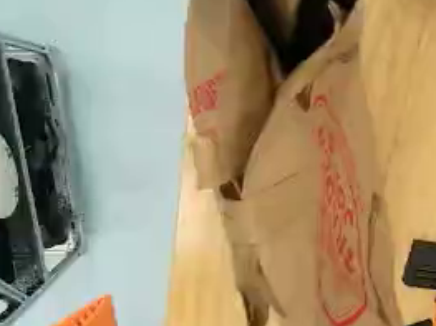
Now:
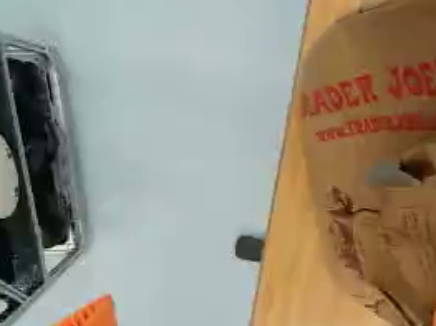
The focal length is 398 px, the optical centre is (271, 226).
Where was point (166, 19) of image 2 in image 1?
[117, 17]
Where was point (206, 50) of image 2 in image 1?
[159, 49]
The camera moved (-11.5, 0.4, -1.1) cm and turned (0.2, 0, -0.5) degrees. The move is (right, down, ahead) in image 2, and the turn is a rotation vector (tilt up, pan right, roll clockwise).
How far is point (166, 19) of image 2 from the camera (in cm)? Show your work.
In image 1: (117, 17)
Lens distortion: small
Corrected for the turn = (117, 17) rotated by (-0.2, 0, 0.5) degrees = (119, 17)
Shift in x = 119 - 166 = -47 px
Pixels from centre = 119 - 271 = -152 px
Depth = (focal length * move right - pixels from centre * move ahead) / shift = (398 * (-11.5) - (-152) * (-1.1)) / (-47) = (-4577 - 167.2) / (-47) = -4744.2 / (-47) = 100.9 cm
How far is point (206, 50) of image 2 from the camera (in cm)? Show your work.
In image 1: (159, 49)
Lens distortion: small
Corrected for the turn = (159, 49) rotated by (-0.2, 0, 0.5) degrees = (161, 50)
Shift in x = 161 - 206 = -45 px
Pixels from centre = 161 - 271 = -110 px
Depth = (focal length * move right - pixels from centre * move ahead) / shift = (398 * (-11.5) - (-110) * (-1.1)) / (-45) = (-4577 - 121) / (-45) = -4698 / (-45) = 104.4 cm
